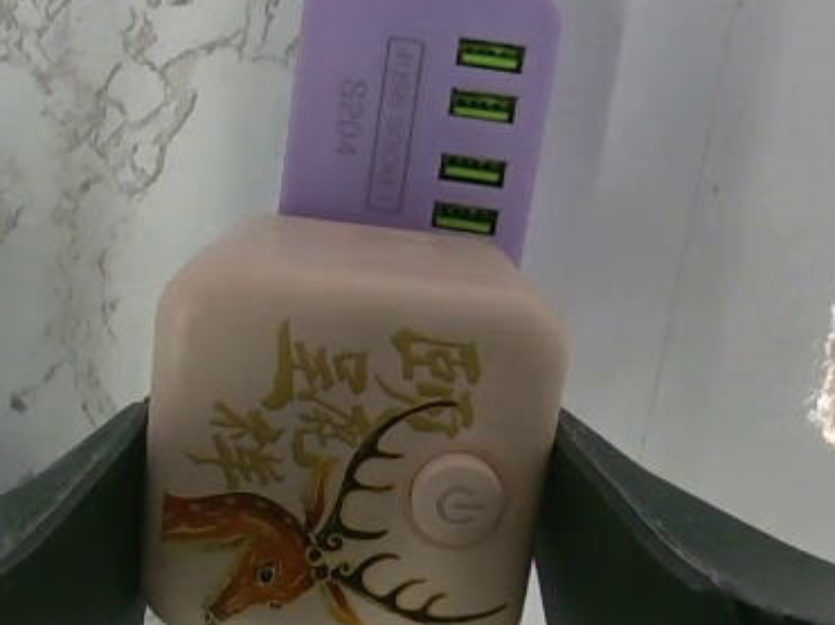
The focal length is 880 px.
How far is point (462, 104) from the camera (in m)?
0.167
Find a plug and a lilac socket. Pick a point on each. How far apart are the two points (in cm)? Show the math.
Plug: pixel (352, 444), depth ≈ 11.8 cm
Lilac socket: pixel (428, 97), depth ≈ 16.7 cm
Offset in the image plane ≈ 6.0 cm
Depth offset = 16.7 − 11.8 = 4.9 cm
Straight-line distance = √(offset in the image plane² + depth offset²) = √(6.0² + 4.9²) = 7.7 cm
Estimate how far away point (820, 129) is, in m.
0.175
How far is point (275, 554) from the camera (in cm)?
12.2
